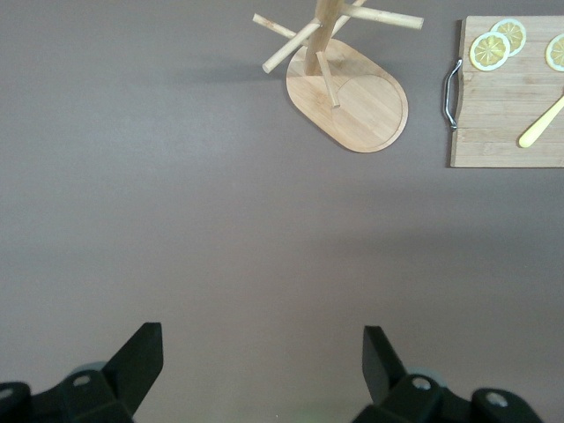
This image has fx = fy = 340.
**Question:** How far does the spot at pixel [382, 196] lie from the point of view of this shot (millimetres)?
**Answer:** Around 605 mm.

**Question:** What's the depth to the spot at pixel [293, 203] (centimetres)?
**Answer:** Around 60.7 cm.

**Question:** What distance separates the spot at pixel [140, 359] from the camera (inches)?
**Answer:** Around 5.0 in.

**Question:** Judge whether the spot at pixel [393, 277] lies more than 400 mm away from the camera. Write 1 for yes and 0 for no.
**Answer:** 1

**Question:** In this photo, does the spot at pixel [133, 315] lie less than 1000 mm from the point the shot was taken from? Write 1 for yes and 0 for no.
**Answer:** 1

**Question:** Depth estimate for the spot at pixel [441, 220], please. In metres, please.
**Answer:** Around 0.611 m.

